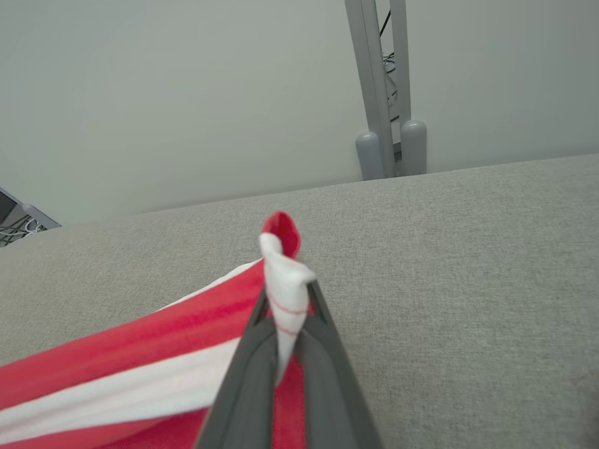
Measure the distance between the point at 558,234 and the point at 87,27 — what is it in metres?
0.620

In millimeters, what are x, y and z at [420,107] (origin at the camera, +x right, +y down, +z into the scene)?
(190, -183, 489)

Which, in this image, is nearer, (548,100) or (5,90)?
(548,100)

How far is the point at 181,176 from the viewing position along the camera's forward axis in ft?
2.200

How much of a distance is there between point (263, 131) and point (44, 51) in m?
0.385

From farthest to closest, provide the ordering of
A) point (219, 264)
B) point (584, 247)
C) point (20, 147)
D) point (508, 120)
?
1. point (20, 147)
2. point (508, 120)
3. point (219, 264)
4. point (584, 247)

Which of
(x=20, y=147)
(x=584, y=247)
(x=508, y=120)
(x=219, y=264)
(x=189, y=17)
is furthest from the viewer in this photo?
(x=20, y=147)

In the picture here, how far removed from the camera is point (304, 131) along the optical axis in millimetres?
538

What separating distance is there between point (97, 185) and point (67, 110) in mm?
190

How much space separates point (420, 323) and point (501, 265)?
0.209 feet

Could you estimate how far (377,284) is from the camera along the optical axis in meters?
0.209

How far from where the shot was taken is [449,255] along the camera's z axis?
209mm

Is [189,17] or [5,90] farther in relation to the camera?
[5,90]

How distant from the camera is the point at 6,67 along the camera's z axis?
1.645 feet

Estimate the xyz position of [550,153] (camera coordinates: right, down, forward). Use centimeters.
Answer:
(41.2, -11.6, 51.3)

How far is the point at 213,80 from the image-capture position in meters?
0.483

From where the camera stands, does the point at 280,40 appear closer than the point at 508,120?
Yes

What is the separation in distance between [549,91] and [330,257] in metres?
0.435

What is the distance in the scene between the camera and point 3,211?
1.143 m

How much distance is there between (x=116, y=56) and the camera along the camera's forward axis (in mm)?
472

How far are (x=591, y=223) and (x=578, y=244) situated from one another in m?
0.022

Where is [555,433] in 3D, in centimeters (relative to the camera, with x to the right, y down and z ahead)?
(11.2, 9.2, 13.4)

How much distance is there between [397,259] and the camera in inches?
8.60
